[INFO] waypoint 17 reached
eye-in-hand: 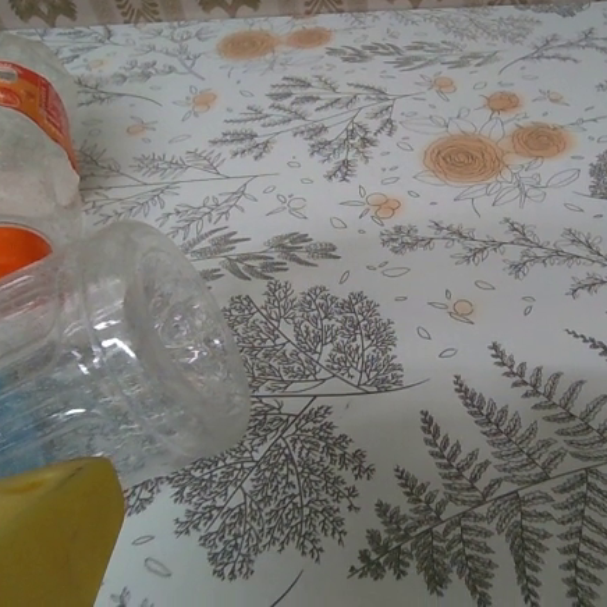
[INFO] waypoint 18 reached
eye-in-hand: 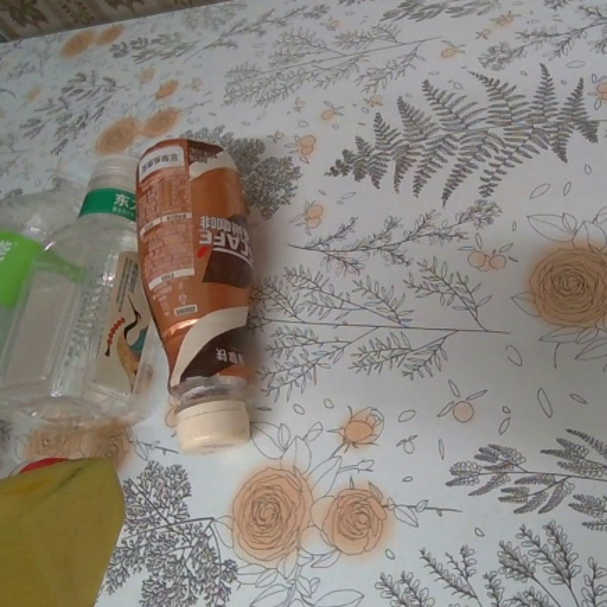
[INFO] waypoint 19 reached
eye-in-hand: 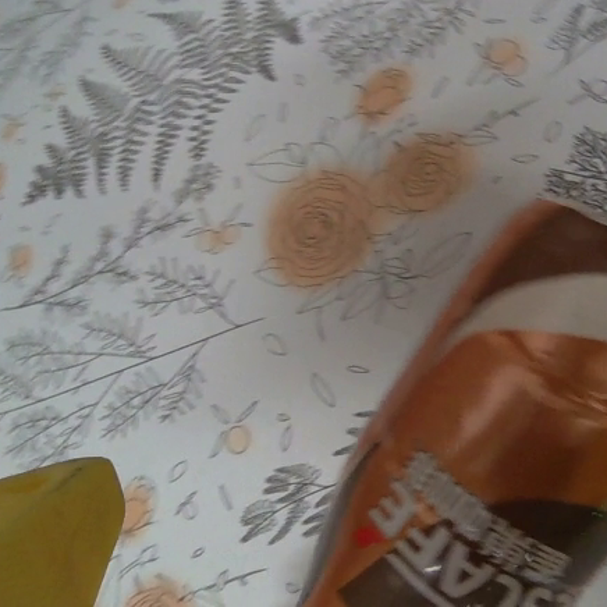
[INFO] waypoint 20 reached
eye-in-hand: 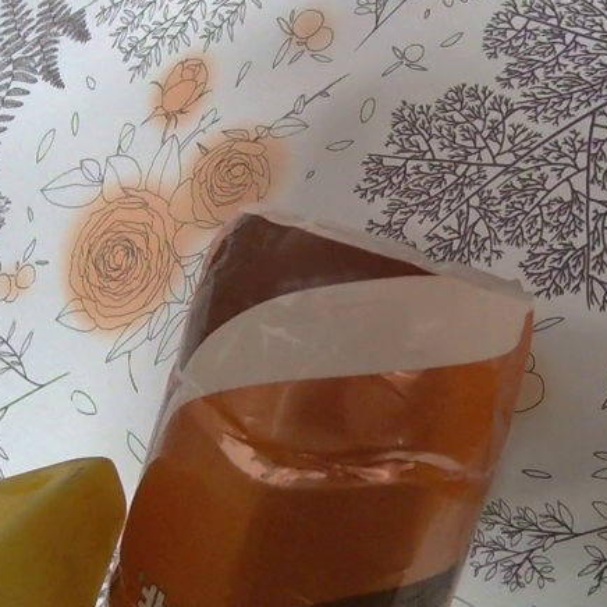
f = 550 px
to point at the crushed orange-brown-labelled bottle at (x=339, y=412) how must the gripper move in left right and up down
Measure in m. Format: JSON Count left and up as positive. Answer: {"left_m": 0.007, "up_m": 0.027}
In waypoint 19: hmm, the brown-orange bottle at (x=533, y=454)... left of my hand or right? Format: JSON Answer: {"estimate": "right"}
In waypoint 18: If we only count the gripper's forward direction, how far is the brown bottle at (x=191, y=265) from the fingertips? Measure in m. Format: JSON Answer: {"estimate_m": 0.171}
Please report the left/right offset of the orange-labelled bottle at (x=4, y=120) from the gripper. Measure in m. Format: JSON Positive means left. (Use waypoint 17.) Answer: {"left_m": 0.148}
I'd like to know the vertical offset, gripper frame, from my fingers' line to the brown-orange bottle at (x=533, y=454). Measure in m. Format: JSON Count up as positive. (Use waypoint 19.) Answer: {"up_m": 0.010}
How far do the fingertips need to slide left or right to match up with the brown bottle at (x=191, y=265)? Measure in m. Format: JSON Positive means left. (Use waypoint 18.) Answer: {"left_m": 0.093}
